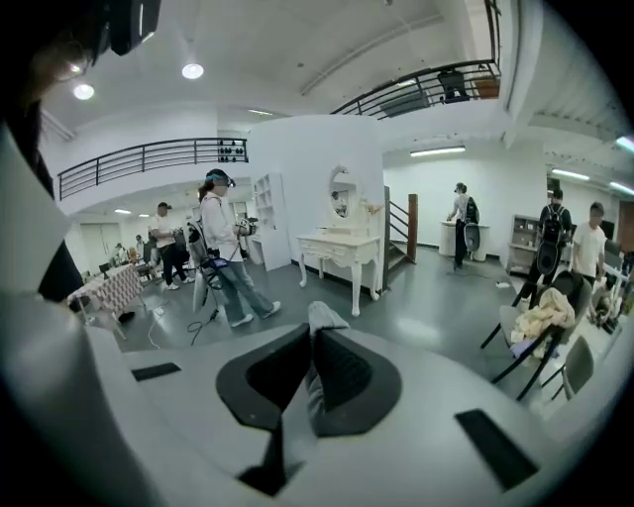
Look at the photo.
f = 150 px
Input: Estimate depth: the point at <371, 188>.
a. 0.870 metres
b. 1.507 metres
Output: b
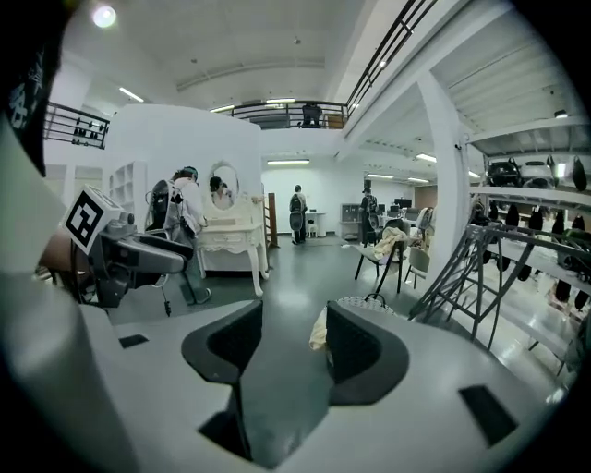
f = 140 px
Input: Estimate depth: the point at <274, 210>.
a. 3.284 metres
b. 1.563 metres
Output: a
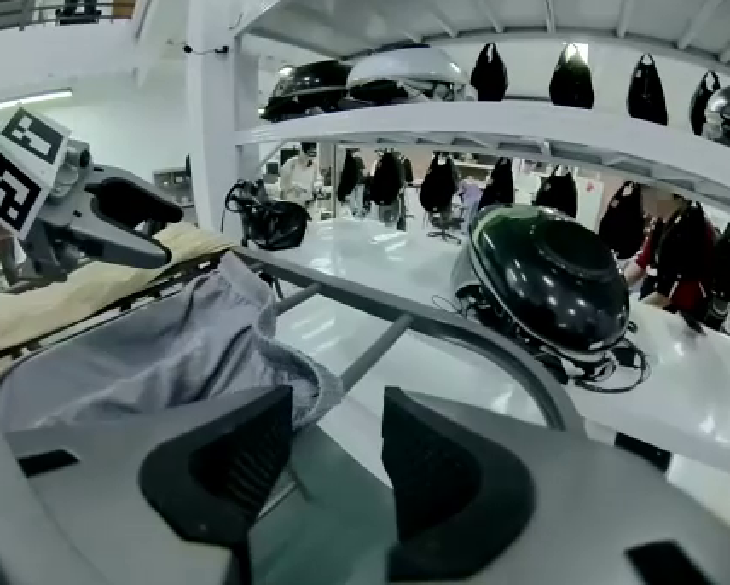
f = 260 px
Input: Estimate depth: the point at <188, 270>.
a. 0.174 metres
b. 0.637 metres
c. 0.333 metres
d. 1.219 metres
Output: c
